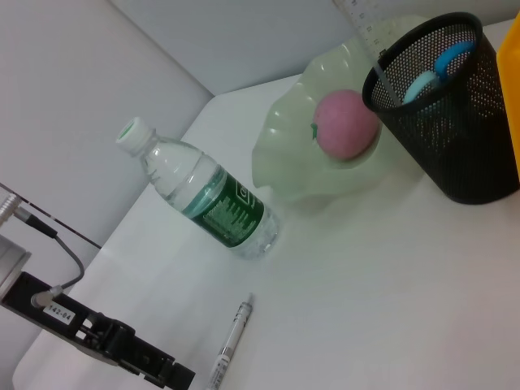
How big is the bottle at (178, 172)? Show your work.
True size ≈ 17.9 cm
Edge pixels: (122, 131), (274, 242)
Size in pixels = √((274 − 122)² + (242 − 131)²) = 188 px
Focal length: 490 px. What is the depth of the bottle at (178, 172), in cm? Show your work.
Distance = focal length × true size / size in pixels = 490 × 17.9 / 188 = 46.7 cm
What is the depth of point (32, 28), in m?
0.781
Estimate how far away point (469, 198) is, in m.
0.344
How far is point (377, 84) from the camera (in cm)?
34.5
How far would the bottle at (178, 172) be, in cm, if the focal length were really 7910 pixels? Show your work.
Distance = focal length × true size / size in pixels = 7910 × 17.9 / 188 = 753.1 cm
